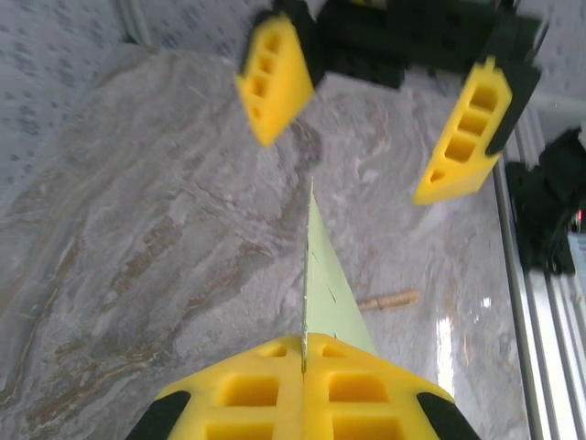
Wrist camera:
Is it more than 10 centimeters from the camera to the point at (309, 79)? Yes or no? Yes
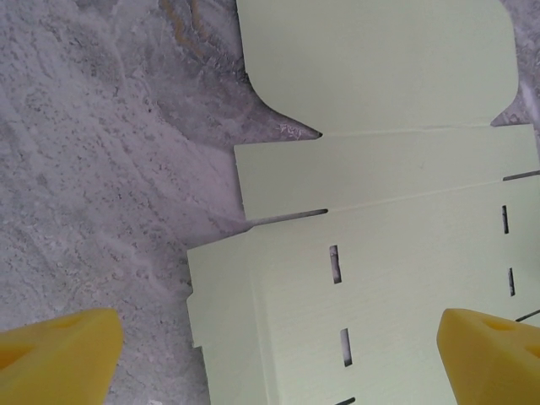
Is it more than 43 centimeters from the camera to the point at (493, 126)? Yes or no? No
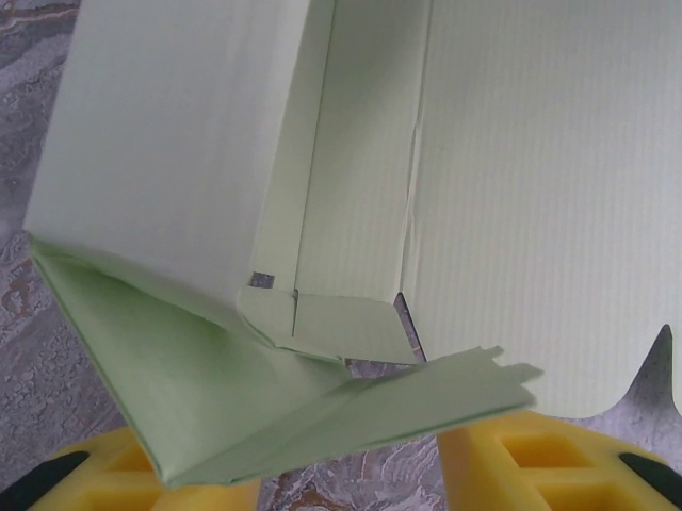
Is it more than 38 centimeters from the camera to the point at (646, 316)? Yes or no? No
